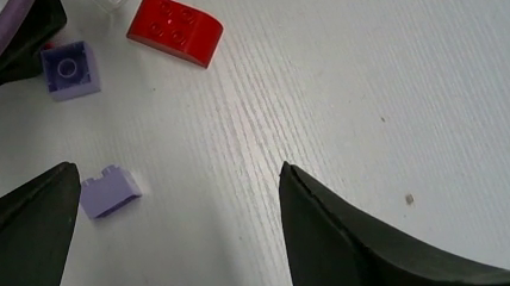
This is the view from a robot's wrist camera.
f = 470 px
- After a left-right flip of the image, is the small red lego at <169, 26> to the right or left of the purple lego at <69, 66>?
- left
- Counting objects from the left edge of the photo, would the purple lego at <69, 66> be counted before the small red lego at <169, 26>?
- yes
